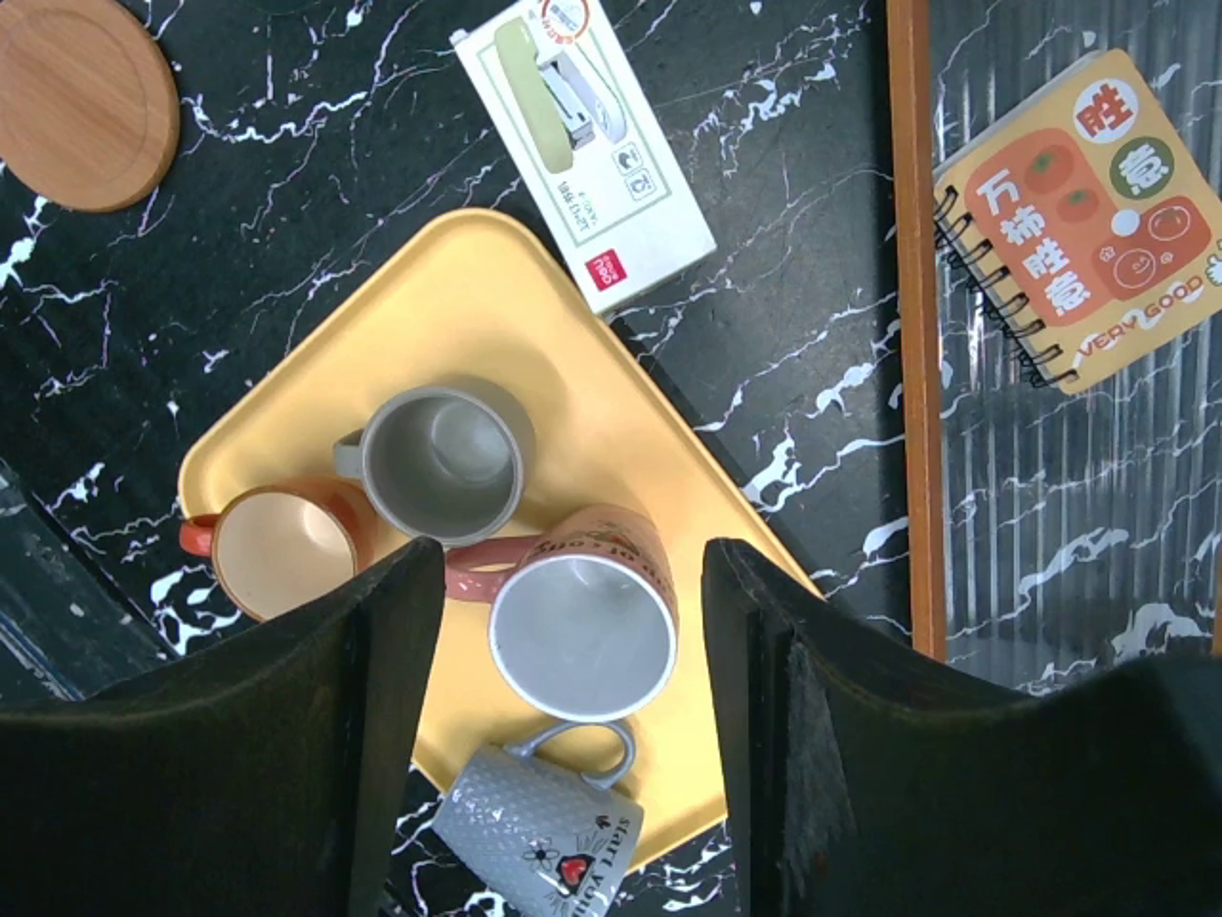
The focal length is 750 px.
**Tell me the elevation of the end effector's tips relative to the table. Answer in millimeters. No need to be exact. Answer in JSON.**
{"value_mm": 193}

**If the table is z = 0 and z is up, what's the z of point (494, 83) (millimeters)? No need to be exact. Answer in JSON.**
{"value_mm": 35}

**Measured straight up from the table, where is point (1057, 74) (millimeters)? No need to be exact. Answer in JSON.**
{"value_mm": 0}

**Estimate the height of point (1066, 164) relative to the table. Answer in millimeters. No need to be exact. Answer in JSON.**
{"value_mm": 16}

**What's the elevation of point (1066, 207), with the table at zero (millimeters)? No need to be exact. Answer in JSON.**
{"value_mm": 17}

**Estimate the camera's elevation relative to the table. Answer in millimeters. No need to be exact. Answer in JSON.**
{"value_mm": 330}

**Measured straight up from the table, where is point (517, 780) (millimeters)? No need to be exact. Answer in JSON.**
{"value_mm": 39}

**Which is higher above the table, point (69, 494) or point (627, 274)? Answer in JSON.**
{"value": "point (627, 274)"}

